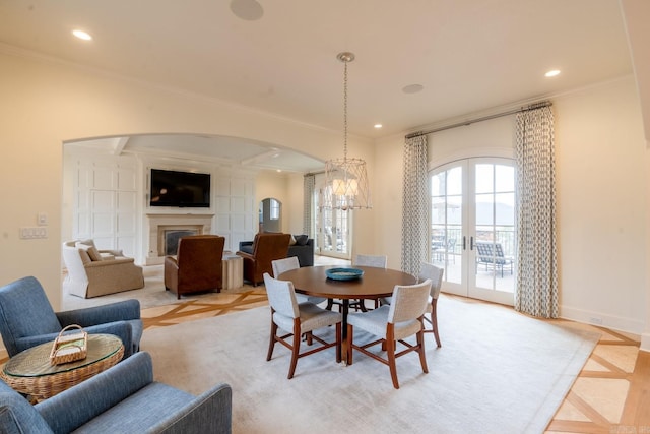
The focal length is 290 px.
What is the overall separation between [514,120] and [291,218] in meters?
8.26

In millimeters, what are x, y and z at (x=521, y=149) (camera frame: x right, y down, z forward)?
(2791, -952, 4164)

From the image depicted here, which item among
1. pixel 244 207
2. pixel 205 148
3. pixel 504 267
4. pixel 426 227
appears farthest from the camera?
pixel 244 207

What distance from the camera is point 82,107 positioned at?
3256 millimetres

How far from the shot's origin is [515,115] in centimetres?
429

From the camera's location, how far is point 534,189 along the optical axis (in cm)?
404

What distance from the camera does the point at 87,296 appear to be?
475 cm

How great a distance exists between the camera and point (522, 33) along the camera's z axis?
2623 millimetres

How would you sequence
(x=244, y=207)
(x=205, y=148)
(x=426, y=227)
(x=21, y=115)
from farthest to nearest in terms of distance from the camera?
(x=244, y=207)
(x=205, y=148)
(x=426, y=227)
(x=21, y=115)

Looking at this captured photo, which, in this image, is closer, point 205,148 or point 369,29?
point 369,29

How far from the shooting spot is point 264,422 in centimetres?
197

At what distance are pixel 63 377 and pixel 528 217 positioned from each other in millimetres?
5025

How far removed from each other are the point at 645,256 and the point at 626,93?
1.90 metres

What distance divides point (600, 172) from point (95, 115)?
6.04 metres

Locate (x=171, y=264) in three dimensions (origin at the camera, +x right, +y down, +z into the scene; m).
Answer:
(-2.62, 0.81, 5.00)

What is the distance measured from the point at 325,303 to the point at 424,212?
2.42 m

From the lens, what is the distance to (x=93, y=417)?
4.43 ft

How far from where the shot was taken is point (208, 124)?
409 centimetres

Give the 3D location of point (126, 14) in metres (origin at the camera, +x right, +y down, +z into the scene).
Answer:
(-1.64, -1.67, 2.42)

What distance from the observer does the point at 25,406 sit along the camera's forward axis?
0.97 meters

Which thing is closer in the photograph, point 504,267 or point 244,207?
point 504,267

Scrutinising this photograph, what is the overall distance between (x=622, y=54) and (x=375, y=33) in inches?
102

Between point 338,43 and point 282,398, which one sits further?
point 338,43
